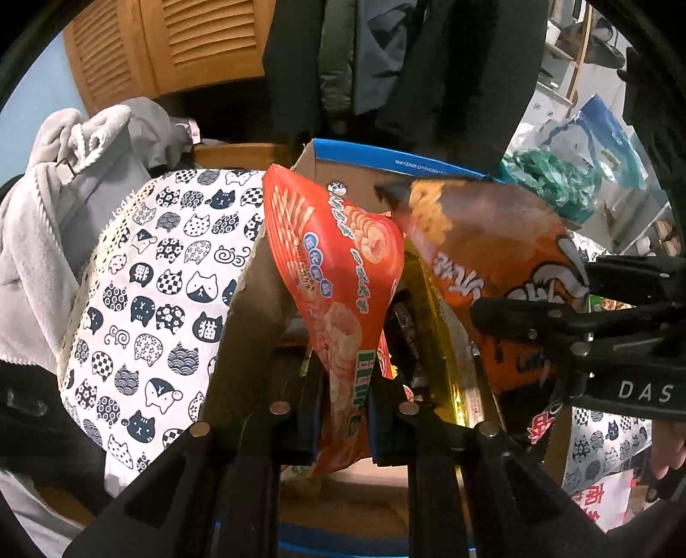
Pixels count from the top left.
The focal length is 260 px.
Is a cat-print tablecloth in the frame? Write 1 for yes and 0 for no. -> 1
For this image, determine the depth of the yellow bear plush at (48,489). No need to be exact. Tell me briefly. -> I'd need a view that shows the yellow bear plush, and this one doesn't.
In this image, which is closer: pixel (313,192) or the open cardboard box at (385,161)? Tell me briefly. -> Pixel (313,192) is nearer the lens.
